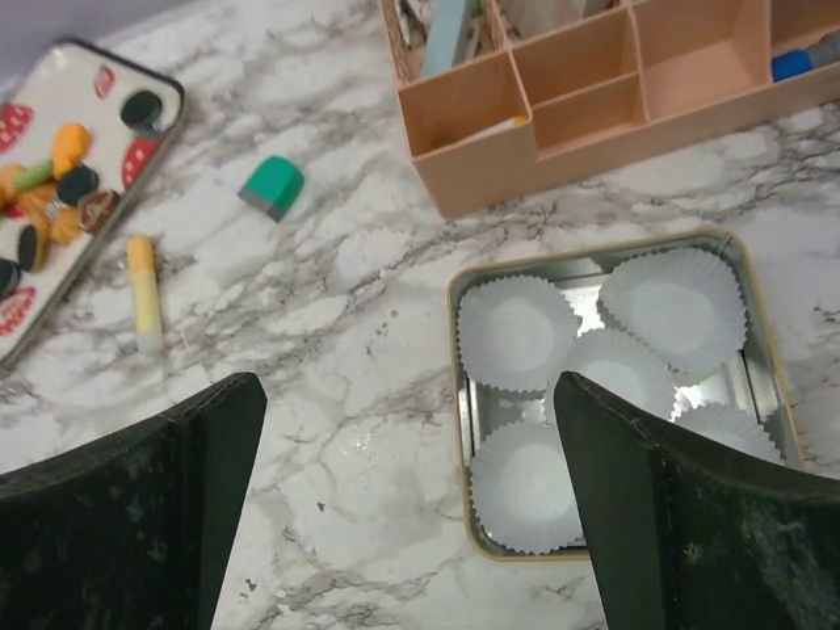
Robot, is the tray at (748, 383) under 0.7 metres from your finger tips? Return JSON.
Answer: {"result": true}
